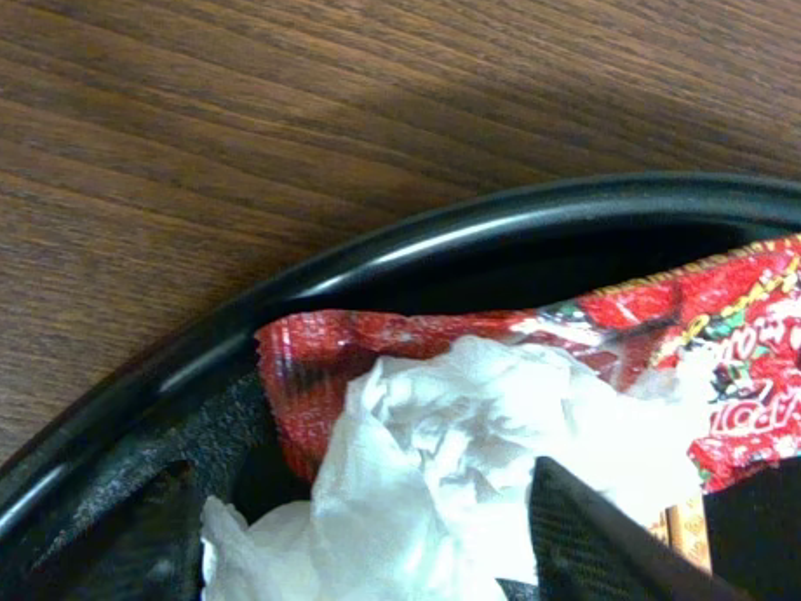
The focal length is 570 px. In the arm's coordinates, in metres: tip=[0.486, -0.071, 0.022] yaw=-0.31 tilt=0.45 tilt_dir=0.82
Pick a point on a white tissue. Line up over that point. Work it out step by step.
White tissue: at (410, 530)
Spot straight below the gripper: (361, 488)
Offset right in the picture ≈ 0.007 m
Offset up in the picture ≈ -0.006 m
Picture right, in the arm's axes = (cos(yaw), sin(yaw)) = (cos(-0.31), sin(-0.31)) = (0.952, -0.305)
Picture up, in the arm's axes = (-sin(yaw), cos(yaw)) = (0.305, 0.952)
Move = offset right × picture right + offset up × picture up = 0.007 × (0.952, -0.305) + (-0.006) × (0.305, 0.952) = (0.005, -0.008) m
New position = tip + move = (0.486, -0.071) + (0.005, -0.008) = (0.491, -0.079) m
Distance to move = √(0.005² + (-0.008)²) = 0.009 m
Lined up before moving (within 0.02 m)? 0.009 < 0.02, so yes
